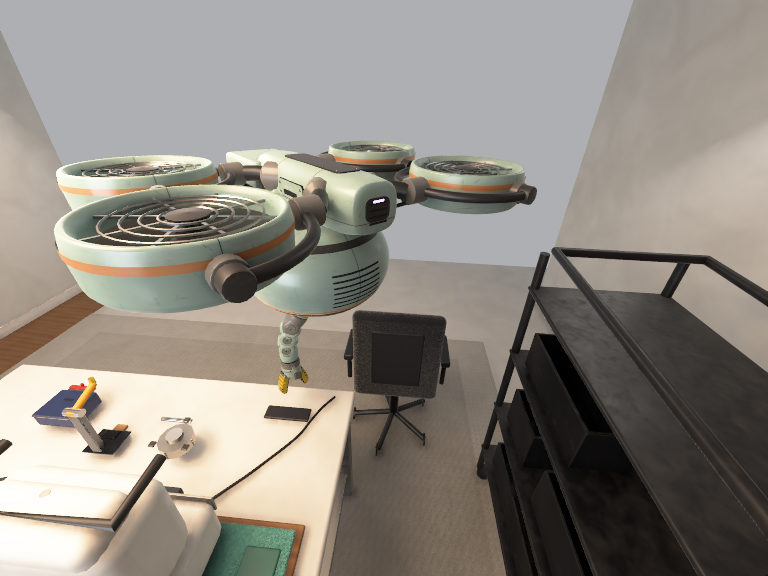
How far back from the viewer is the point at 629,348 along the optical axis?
2.270 ft

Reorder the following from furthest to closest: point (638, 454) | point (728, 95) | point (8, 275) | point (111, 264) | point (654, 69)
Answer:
point (8, 275) > point (654, 69) > point (728, 95) > point (638, 454) > point (111, 264)

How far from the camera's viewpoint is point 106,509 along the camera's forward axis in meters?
0.576

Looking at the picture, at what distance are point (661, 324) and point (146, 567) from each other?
1489mm

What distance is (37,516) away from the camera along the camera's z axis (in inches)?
21.59

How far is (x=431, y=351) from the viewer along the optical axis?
1.477 m

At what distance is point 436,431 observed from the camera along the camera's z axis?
81.43 inches

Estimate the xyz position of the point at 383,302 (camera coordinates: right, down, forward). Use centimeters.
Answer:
(-0.5, 15.1, 337.1)

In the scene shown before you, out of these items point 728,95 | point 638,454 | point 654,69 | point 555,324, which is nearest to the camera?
point 638,454

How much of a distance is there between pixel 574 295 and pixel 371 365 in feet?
2.986

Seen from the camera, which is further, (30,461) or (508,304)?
(508,304)

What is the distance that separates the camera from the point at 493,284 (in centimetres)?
376.1

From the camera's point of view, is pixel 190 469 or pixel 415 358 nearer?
pixel 190 469

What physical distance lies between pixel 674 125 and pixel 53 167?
4881 mm

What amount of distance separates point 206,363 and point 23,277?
1947 mm

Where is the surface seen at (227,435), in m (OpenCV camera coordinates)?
(-0.588, 0.554, 1.215)

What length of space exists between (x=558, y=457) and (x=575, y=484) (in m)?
0.080

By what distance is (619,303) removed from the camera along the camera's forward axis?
1155 mm

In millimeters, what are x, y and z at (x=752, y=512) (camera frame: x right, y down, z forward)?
(498, 303, 437)

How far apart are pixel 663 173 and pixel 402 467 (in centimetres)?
225.1

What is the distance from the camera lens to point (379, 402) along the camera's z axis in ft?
7.387

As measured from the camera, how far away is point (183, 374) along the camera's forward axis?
2424mm

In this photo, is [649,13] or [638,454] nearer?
[638,454]
